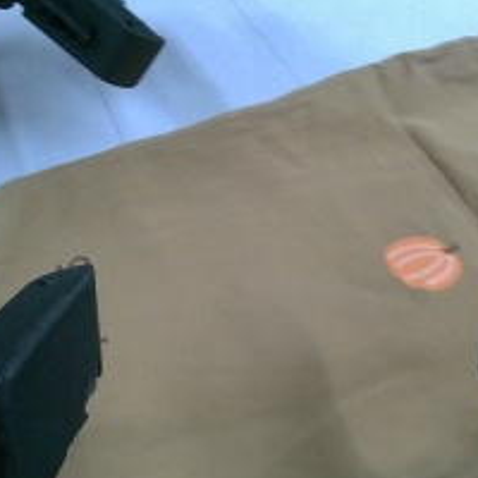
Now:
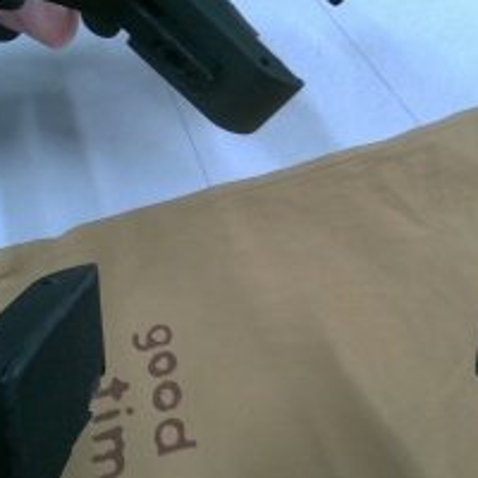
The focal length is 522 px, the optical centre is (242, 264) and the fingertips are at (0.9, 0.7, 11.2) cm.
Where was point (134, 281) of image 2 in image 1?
[58, 225]
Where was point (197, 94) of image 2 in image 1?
[80, 53]
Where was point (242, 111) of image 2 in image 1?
[121, 66]
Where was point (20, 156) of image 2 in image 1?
out of view
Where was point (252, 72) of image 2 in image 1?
[121, 32]
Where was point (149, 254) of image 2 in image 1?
[70, 202]
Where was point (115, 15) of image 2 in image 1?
out of view
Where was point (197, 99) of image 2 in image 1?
[81, 57]
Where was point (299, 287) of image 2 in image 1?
[198, 222]
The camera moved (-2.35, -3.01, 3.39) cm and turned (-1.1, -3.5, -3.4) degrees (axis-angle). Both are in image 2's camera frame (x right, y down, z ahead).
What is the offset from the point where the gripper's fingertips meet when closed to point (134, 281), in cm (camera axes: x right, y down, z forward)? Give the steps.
In image 1: (58, 225)
Lens distortion: small
Without the rotation = (58, 225) rotated by (1.1, 3.5, 3.4) degrees = (96, 206)
Parallax in y = 206 − 281 = -75 px
Pixels from centre = 206 − 264 = -58 px
Depth = (focal length × move down − pixels from centre × move ahead) ÷ parallax = (522 × (-3.01) − (-58) × 3.39) ÷ (-75) = (-1571.22 − (-196.62)) ÷ (-75) = -1374.6 ÷ (-75) = 18.3 cm
Right of the camera = (x − centre x) × depth ÷ focal length = (134 − 242) × 18.3 ÷ 522 = -3.8 cm
Down from the camera = (y − centre y) × depth ÷ focal length = (281 − 264) × 18.3 ÷ 522 = 0.6 cm
Offset = (right, down, depth) − fingertips = (-3.8, 0.6, 18.3) − (0.9, 0.7, 11.2) = (-4.7, -0.1, 7.1) cm
Would the fingertips close on that exact spot? no
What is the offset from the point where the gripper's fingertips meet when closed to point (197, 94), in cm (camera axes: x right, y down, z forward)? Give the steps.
In image 1: (80, 53)
Lens distortion: small
Without the rotation = (80, 53) rotated by (1.1, 3.5, 3.4) degrees = (126, 37)
Parallax in x = 126 − 197 = -71 px
Pixels from centre = 126 − 242 = -116 px
Depth = (focal length × move right − pixels from centre × move ahead) ÷ parallax = (522 × (-2.35) − (-116) × 3.39) ÷ (-71) = (-1226.7 − (-393.24)) ÷ (-71) = -833.46 ÷ (-71) = 11.7 cm
Right of the camera = (x − centre x) × depth ÷ focal length = (197 − 242) × 11.7 ÷ 522 = -1.0 cm
Down from the camera = (y − centre y) × depth ÷ focal length = (94 − 264) × 11.7 ÷ 522 = -3.8 cm
Offset = (right, down, depth) − fingertips = (-1.0, -3.8, 11.7) − (0.9, 0.7, 11.2) = (-1.9, -4.5, 0.5) cm
Would the fingertips close on that exact spot? no
